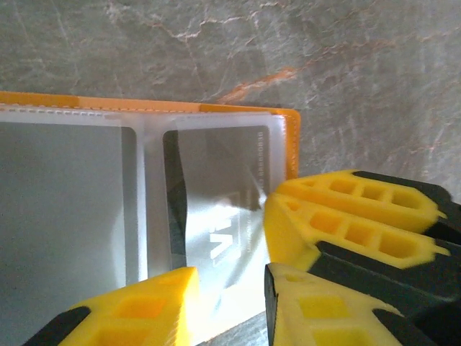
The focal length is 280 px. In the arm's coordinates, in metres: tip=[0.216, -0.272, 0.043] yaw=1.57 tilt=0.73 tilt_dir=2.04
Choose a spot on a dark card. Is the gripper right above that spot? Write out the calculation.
Dark card: at (216, 180)
Where the gripper would land: (188, 252)
Offset right in the picture ≈ 0.014 m
Offset up in the picture ≈ 0.028 m
Picture right, in the arm's axes = (cos(yaw), sin(yaw)) = (cos(1.57), sin(1.57)) = (0.001, 1.000)
Picture up, in the arm's axes = (-sin(yaw), cos(yaw)) = (-1.000, 0.001)
Move = offset right · picture right + offset up · picture up = 0.014 · (0.001, 1.000) + 0.028 · (-1.000, 0.001) = (-0.028, 0.014) m
New position = tip + move = (0.216, -0.272) + (-0.028, 0.014) = (0.188, -0.258) m
Length of the move = √((-0.028)² + 0.014²) = 0.031 m
Lined up (within 0.02 m)? 0.031 ≥ 0.02, so no
